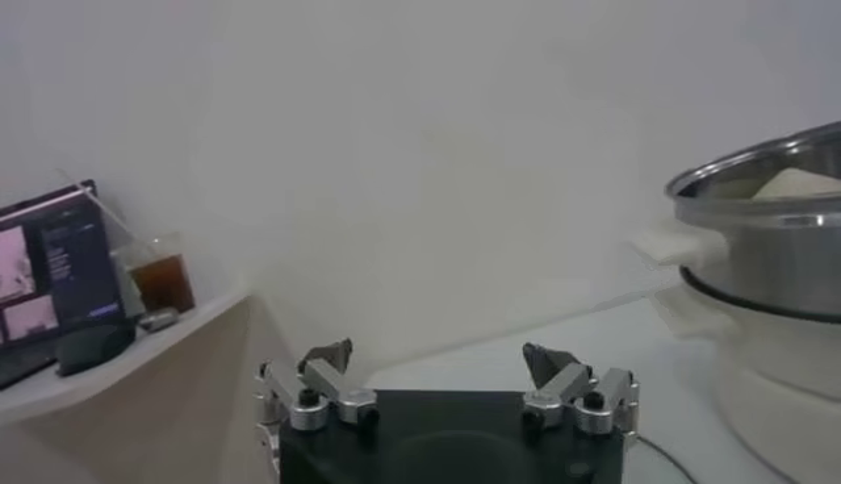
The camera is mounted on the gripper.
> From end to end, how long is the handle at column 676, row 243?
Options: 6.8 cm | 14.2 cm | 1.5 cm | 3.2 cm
6.8 cm
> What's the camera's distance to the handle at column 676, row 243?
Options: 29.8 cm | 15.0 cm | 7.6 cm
29.8 cm
